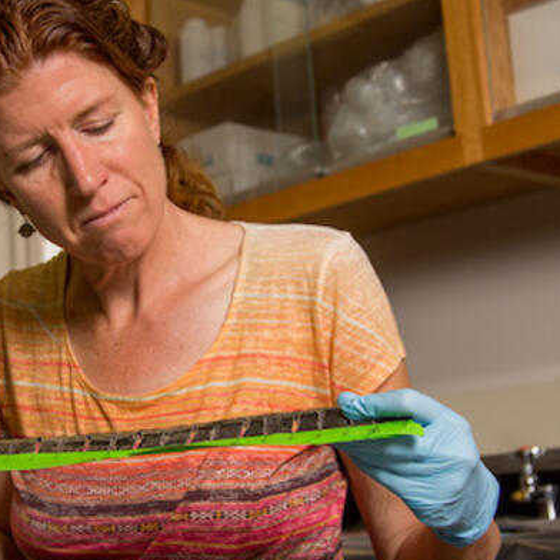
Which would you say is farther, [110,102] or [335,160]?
[335,160]

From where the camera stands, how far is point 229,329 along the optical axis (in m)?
1.05

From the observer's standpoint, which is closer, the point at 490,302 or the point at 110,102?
the point at 110,102

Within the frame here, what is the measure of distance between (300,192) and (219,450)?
91cm

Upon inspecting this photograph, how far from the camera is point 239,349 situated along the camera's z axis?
1.04 meters

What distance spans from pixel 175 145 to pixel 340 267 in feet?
1.04

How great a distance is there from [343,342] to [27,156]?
35 cm

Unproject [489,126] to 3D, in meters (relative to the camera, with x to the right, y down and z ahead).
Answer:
(0.31, -0.23, 1.56)

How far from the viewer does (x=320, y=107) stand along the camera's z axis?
1.89 m

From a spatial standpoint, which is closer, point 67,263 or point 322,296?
point 322,296

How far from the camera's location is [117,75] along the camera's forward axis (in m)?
1.02

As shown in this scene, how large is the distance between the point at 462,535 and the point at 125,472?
338mm

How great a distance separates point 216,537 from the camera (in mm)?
987

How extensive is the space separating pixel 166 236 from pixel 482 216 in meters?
0.93

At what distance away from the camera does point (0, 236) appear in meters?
3.20

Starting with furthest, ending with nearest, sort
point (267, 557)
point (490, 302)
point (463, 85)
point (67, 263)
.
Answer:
point (490, 302)
point (463, 85)
point (67, 263)
point (267, 557)

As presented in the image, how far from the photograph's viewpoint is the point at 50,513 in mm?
1025

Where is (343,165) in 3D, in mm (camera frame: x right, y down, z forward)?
(108, -196, 1788)

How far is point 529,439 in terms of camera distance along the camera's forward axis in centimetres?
180

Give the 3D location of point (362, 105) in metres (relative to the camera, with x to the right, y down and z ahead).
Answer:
(0.14, -0.30, 1.81)

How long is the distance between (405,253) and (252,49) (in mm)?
496

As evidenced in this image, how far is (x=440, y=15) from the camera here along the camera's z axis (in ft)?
5.50

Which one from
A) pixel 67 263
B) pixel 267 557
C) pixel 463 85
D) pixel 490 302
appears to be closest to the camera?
pixel 267 557
